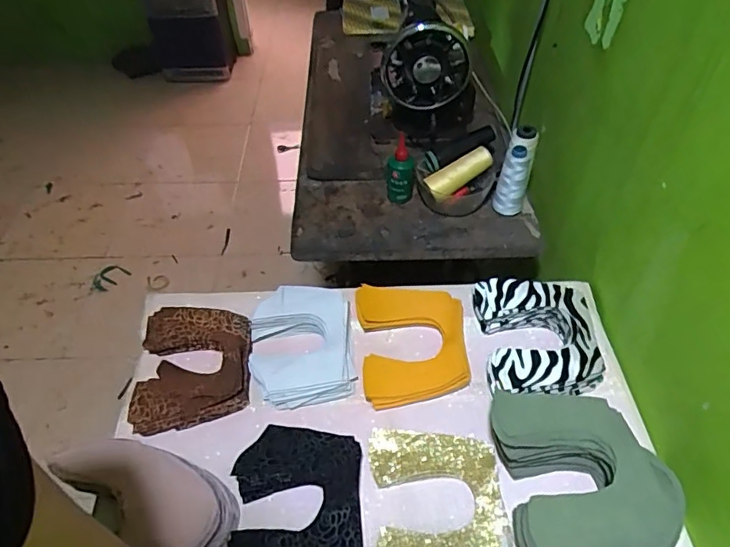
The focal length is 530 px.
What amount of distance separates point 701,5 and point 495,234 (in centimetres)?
39.5

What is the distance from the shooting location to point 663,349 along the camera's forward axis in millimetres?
573

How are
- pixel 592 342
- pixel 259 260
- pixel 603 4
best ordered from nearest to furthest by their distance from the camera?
pixel 592 342 → pixel 603 4 → pixel 259 260

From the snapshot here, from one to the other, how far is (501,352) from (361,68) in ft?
2.638

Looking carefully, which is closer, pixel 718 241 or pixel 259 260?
pixel 718 241

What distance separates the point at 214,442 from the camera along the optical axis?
600 mm

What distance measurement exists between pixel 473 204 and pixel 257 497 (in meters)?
0.522

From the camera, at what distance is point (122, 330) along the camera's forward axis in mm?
1630

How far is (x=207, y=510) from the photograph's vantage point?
20.15 inches

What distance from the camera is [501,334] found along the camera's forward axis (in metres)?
0.693

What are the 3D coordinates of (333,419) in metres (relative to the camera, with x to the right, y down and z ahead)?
(-0.038, 0.174, 0.631)

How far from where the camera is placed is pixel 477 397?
641 mm

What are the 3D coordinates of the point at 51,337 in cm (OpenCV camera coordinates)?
(-95.9, 19.5, 162.2)

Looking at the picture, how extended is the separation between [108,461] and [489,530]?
1.280 feet

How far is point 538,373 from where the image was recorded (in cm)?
60.7

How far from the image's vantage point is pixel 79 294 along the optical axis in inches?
69.16

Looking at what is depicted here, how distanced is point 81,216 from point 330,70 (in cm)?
143.7

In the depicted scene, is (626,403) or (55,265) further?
(55,265)

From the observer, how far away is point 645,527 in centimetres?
47.4

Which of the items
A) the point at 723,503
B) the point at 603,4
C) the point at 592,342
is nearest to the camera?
the point at 723,503

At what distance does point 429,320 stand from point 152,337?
35.3 centimetres

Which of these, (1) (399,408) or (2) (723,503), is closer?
(2) (723,503)

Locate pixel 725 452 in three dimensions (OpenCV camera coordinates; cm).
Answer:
(32.5, 16.1, 47.7)
